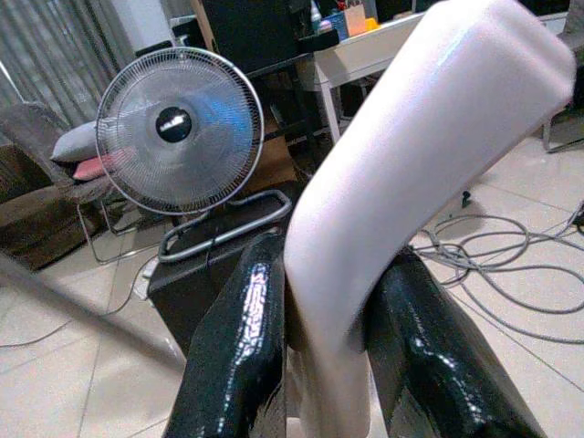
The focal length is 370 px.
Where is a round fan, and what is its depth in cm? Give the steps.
Position in the image: (181, 118)
Edge pixels: (97, 130), (263, 130)
Size in pixels = 263 - 97 = 166 px
Actual size ≈ 42.0 cm
Distance from the camera = focal length × actual size / size in pixels = 370 × 42.0 / 166 = 93.6 cm
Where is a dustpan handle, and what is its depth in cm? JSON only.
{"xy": [165, 257], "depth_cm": 95.4}
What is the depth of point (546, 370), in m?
0.751
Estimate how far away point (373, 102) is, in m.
0.068
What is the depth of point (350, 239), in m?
0.068
